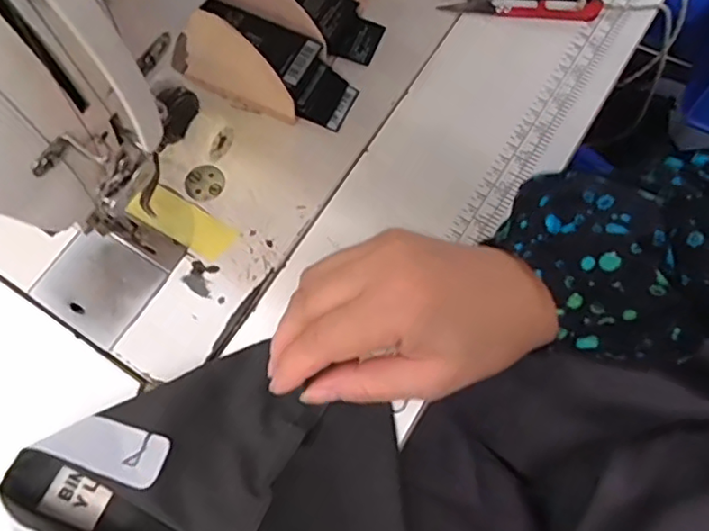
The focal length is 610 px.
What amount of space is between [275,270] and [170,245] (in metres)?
0.066

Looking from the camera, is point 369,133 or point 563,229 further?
point 369,133

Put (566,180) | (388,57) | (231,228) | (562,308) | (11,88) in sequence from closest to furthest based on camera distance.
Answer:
1. (11,88)
2. (562,308)
3. (566,180)
4. (231,228)
5. (388,57)

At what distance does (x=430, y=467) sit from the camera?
43.2 cm

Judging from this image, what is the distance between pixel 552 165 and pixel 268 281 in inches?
7.43

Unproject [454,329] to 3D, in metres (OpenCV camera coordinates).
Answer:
(0.043, 0.028, 0.268)

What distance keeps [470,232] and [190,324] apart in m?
0.174

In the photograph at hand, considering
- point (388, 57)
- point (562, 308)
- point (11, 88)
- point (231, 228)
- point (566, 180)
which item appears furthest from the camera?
point (388, 57)

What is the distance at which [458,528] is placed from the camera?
403 millimetres

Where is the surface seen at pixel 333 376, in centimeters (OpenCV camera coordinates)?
(-1.0, 5.1, 28.5)

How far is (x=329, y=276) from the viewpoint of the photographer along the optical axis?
284 millimetres

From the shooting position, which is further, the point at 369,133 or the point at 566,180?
the point at 369,133

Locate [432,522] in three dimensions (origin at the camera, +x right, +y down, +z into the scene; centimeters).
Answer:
(4.8, 16.0, 38.9)

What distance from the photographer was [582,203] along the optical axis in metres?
0.312

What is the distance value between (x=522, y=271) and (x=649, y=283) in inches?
2.28

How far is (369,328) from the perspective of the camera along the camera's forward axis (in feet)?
0.867

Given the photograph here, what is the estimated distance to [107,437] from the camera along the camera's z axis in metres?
0.309

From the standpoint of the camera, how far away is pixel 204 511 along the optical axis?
298 mm

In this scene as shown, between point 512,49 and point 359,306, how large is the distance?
24.0cm

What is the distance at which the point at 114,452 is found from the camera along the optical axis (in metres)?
0.305

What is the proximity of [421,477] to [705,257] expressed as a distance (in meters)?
0.224

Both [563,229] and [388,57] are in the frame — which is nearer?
[563,229]

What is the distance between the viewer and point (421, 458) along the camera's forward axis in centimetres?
43.4
